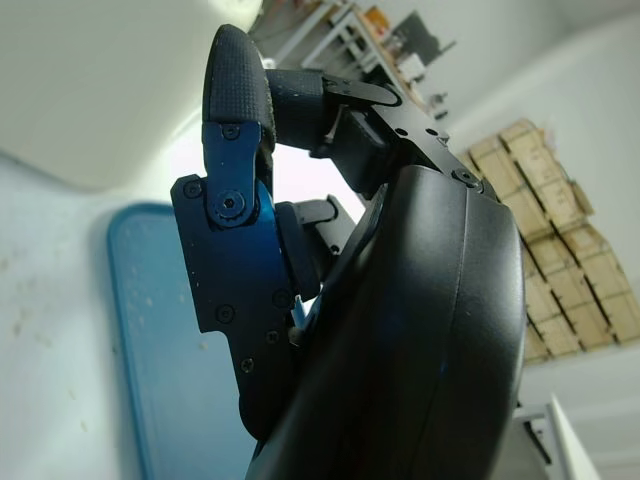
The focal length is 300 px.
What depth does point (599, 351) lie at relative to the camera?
256.7 centimetres

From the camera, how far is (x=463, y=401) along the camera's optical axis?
51 millimetres

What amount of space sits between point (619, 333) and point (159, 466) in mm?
3618

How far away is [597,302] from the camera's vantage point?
100.21 inches

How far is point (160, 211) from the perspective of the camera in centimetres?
25.0

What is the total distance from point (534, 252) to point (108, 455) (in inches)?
132.34

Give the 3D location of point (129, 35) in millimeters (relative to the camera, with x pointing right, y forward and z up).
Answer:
(-87, 142, 96)

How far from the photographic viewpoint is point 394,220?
63 millimetres

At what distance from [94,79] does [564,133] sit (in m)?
3.49

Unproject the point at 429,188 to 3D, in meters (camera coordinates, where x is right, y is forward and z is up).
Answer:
(0.027, 0.068, 0.011)

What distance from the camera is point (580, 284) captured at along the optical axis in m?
2.59

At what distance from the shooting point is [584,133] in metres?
2.54

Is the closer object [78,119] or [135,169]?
[78,119]

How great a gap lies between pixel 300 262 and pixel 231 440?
0.648 feet

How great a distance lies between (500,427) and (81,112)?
0.23m

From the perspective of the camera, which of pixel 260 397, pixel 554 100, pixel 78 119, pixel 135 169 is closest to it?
pixel 260 397

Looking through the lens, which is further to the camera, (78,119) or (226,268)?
(78,119)

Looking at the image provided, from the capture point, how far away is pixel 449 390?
1.99 inches

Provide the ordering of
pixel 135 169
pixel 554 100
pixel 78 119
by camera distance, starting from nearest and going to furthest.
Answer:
pixel 78 119 < pixel 135 169 < pixel 554 100

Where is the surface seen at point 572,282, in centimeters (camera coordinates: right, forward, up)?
(229.0, 261.4, -40.2)

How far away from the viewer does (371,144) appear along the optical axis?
94 mm

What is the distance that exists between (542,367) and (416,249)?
3.69 m

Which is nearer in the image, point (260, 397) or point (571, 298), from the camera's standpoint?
point (260, 397)
